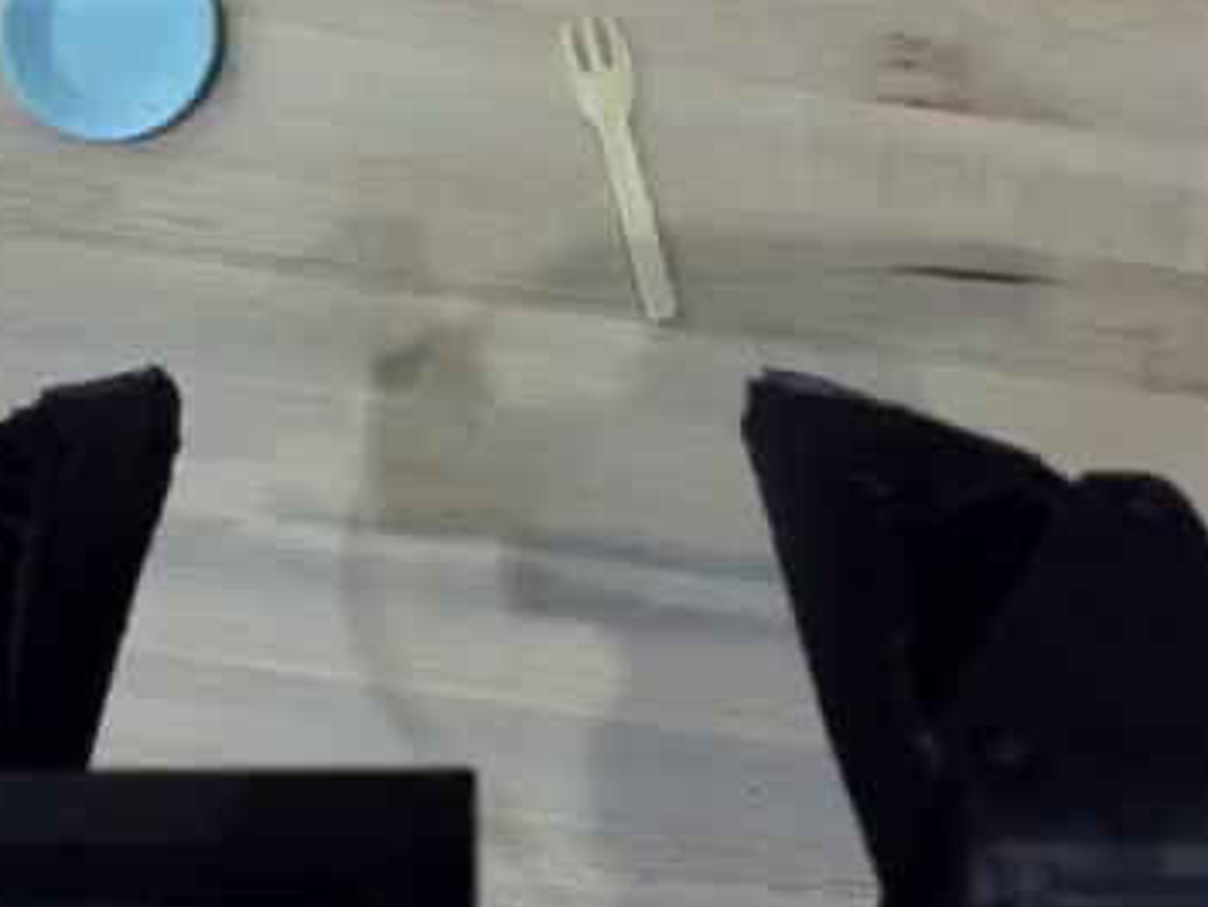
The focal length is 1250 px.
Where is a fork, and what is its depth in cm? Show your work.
Pixel: (595, 46)
Opposite edges: (584, 19), (670, 317)
Span in the image = √((670 - 584)² + (317 - 19)²) = 310 px
Real span ≈ 11.4 cm
Distance = focal length × real span / span in the image = 1250 × 11.4 / 310 = 46.0 cm
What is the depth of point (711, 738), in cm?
46.3
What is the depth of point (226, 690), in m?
0.463
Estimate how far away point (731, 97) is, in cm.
46.1
